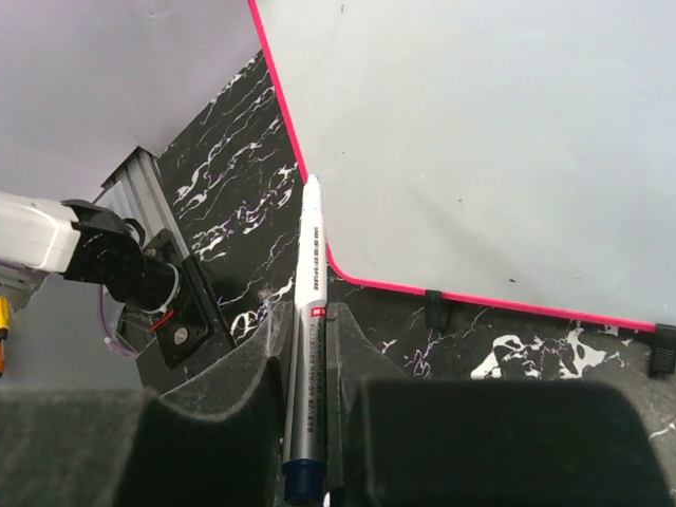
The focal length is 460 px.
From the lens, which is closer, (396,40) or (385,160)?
(396,40)

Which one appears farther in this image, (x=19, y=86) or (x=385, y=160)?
(x=19, y=86)

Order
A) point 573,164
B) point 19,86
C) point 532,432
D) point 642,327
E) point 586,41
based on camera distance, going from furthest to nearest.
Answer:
1. point 19,86
2. point 642,327
3. point 573,164
4. point 586,41
5. point 532,432

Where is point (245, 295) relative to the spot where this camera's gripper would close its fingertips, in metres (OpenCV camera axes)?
(-0.093, 0.027, 0.353)

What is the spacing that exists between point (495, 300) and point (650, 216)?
12.1 centimetres

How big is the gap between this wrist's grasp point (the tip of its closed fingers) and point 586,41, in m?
0.176

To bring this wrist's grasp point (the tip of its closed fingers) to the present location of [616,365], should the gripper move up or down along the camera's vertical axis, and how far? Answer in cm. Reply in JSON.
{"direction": "down", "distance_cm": 5.6}

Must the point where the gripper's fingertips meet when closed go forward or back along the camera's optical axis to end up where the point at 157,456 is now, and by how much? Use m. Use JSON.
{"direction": "back", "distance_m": 0.108}

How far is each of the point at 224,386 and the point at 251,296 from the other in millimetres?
425

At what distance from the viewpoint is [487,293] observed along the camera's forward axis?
13.22 inches

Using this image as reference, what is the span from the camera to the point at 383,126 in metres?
0.303

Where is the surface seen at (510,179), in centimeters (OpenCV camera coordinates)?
(10.3, -4.4, 27.3)

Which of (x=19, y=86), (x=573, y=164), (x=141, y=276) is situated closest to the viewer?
(x=573, y=164)

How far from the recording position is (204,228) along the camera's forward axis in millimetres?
587

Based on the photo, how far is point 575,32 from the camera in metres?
0.206

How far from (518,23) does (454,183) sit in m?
0.104

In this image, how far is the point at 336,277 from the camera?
44.8 cm

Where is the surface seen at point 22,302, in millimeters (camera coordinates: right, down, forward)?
(-533, 83, 760)

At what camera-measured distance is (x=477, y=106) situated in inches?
10.11

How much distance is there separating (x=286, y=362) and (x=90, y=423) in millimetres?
85

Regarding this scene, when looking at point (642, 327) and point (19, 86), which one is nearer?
point (642, 327)

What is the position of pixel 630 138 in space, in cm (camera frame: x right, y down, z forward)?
(14.2, -5.6, 22.2)

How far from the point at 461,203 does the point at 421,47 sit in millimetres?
101

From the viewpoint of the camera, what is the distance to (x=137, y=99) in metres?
0.703

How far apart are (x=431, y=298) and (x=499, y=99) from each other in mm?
162

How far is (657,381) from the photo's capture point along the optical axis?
11.37 inches

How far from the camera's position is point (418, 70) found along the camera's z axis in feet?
0.869
